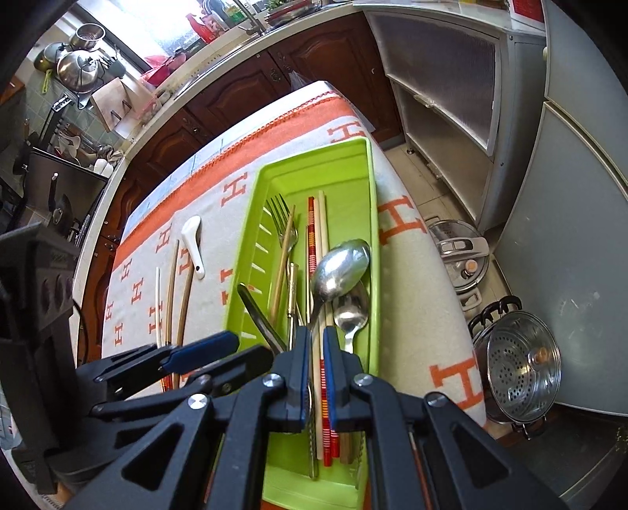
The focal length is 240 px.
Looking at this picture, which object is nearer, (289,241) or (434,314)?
(434,314)

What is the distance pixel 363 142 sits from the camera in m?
0.191

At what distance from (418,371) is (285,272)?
0.463ft

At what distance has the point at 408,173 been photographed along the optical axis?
0.938 metres

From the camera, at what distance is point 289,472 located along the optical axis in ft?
0.485

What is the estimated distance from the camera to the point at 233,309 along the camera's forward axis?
181 mm

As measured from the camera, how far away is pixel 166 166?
82.6 cm

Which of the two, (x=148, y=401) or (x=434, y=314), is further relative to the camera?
(x=434, y=314)

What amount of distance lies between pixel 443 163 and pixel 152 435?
945 millimetres

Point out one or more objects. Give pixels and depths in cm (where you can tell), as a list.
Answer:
- steamer pot [517,365]
- green tray [309,165]: 22.3 cm
- pressure cooker [463,263]: 61.8 cm

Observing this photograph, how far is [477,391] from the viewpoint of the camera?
123 millimetres

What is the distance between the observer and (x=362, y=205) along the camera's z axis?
0.702 feet

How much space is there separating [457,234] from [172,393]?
800mm

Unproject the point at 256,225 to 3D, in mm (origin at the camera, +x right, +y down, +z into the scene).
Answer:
(-54, -41, 216)

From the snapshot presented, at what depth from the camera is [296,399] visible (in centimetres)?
7.2

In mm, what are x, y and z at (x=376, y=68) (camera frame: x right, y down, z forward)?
(240, -786, 663)

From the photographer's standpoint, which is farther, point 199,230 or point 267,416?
point 199,230

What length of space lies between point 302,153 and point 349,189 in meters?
0.058
